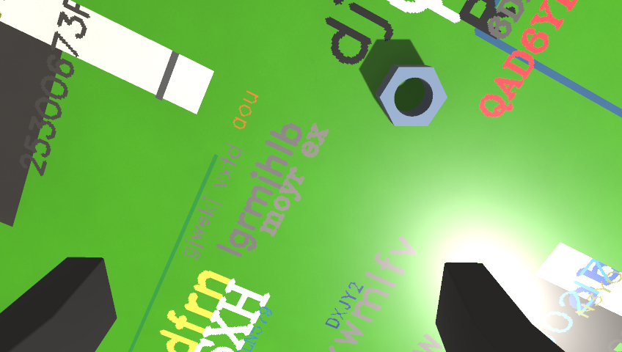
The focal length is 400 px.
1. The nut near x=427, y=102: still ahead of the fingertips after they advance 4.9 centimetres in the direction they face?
yep
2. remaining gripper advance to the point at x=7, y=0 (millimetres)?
111
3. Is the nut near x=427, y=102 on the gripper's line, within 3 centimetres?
nope
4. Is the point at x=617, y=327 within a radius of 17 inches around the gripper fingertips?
yep
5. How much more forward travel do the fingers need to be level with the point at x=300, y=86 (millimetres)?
111
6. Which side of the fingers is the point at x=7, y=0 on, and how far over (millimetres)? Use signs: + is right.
-126
